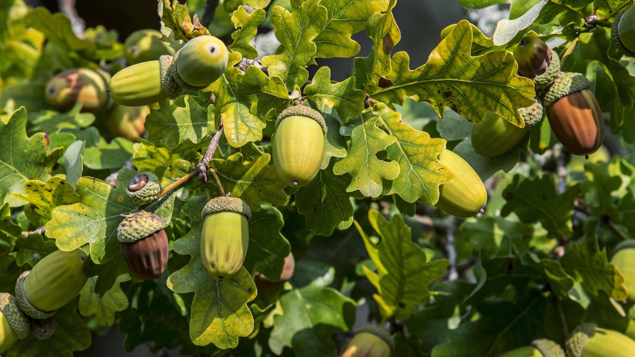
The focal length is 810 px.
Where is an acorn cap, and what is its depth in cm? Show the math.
Location: (302, 113)
Opposite edges: (280, 113), (323, 118)
Size in pixels = sqrt((323 - 280)**2 + (118 - 113)**2) = 43 px
True size ~ 1.7 cm
Distance = focal length * true size / size in pixels = 810 * 1.7 / 43 = 32.0 cm
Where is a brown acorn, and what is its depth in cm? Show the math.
Location: (143, 244)
Opposite edges: (136, 212), (152, 279)
Size in pixels = sqrt((152 - 136)**2 + (279 - 212)**2) = 69 px
True size ~ 2.6 cm
Distance = focal length * true size / size in pixels = 810 * 2.6 / 69 = 30.5 cm
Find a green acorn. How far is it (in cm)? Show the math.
Location: (224, 236)
Opposite edges: (220, 280), (228, 197)
Size in pixels = sqrt((228 - 220)**2 + (280 - 197)**2) = 83 px
True size ~ 3.1 cm
Distance = focal length * true size / size in pixels = 810 * 3.1 / 83 = 30.3 cm
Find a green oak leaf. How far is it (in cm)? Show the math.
Location: (461, 80)
Opposite edges: (389, 73), (532, 88)
Size in pixels = sqrt((532 - 389)**2 + (88 - 73)**2) = 144 px
True size ~ 5.7 cm
Distance = focal length * true size / size in pixels = 810 * 5.7 / 144 = 32.1 cm
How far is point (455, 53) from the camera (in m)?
0.317
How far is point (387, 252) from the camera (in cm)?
39.8
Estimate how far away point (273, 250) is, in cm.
36.5
